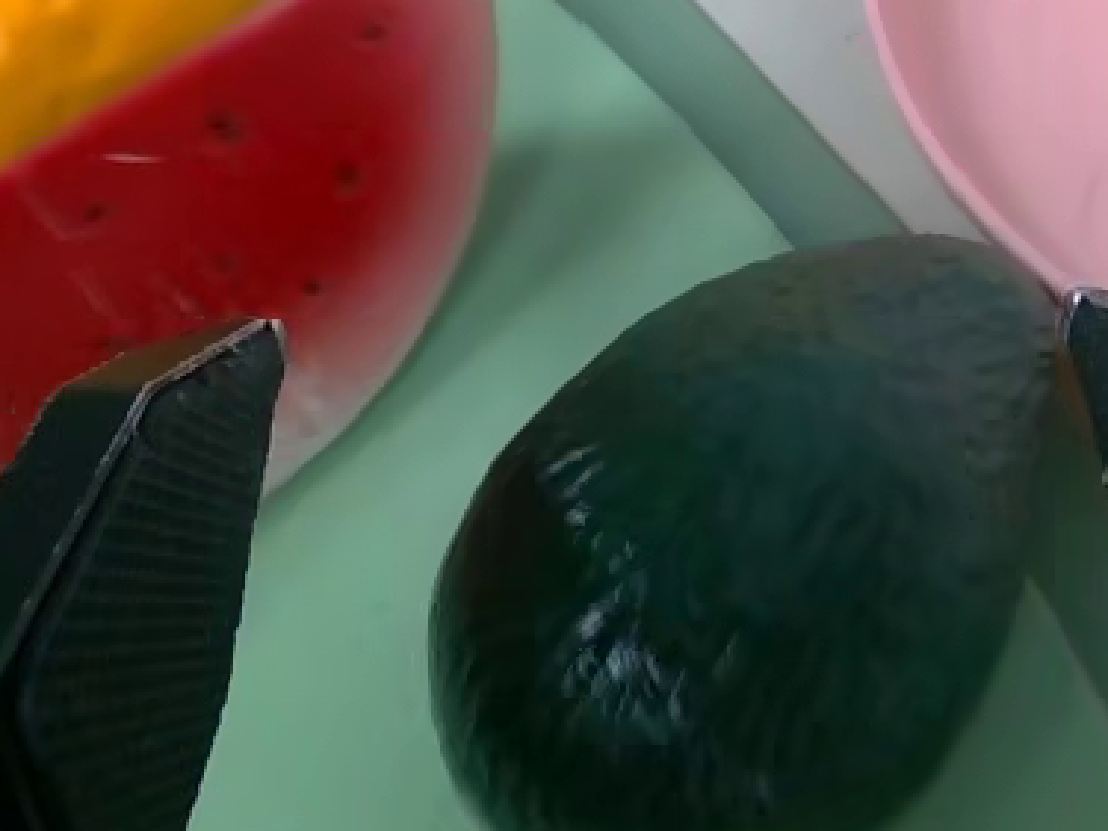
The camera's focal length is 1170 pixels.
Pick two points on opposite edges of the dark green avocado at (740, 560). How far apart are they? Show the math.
Real size: about 5.2 cm
Opposite edges: (462, 525), (1019, 597)
Apparent size = sqrt((1019 - 462)^2 + (597 - 525)^2) = 562 px
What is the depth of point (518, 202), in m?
0.200
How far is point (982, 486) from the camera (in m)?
0.106
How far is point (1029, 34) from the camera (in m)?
0.195
